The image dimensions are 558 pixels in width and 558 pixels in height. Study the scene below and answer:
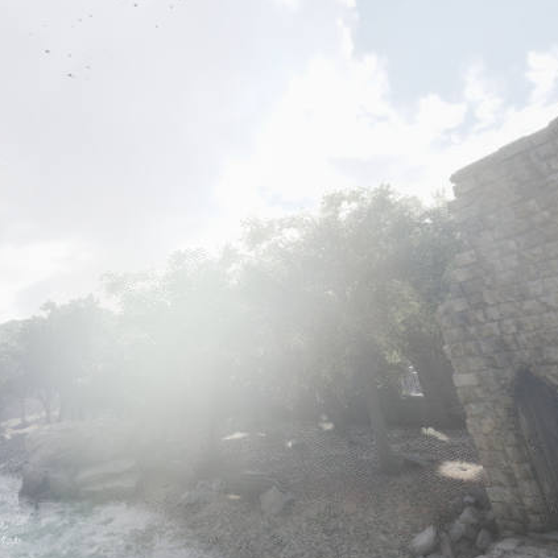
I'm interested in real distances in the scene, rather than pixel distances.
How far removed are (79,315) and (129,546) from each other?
25.4 meters

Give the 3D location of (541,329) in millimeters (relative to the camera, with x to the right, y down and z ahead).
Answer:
(6601, 1173, 11983)

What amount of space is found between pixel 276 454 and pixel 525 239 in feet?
58.0

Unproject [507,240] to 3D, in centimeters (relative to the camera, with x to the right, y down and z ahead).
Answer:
(618, -116, 1248)

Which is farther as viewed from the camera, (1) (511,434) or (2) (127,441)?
(2) (127,441)

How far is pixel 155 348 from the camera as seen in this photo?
2405 cm

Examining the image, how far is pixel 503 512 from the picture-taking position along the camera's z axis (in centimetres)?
1291

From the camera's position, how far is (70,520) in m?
21.7

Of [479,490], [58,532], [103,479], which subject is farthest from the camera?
[103,479]

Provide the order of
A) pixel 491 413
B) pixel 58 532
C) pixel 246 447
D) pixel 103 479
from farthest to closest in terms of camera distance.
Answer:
pixel 246 447 → pixel 103 479 → pixel 58 532 → pixel 491 413

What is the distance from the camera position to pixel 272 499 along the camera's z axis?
1815 centimetres

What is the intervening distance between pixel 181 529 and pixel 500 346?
14.2 m

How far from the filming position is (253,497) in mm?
19390

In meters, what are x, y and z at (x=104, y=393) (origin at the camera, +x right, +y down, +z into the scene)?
(-13.03, 8.34, 31.01)

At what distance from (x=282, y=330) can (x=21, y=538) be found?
1637 centimetres

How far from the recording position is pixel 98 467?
2502cm

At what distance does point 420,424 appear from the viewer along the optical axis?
99.3 ft

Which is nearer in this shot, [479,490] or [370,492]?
[479,490]

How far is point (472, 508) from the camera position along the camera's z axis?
14.3m

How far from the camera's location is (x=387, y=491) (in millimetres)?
17375

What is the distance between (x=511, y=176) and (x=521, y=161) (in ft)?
1.47

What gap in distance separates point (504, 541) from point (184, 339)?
1597 cm

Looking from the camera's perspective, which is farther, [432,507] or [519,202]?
[432,507]
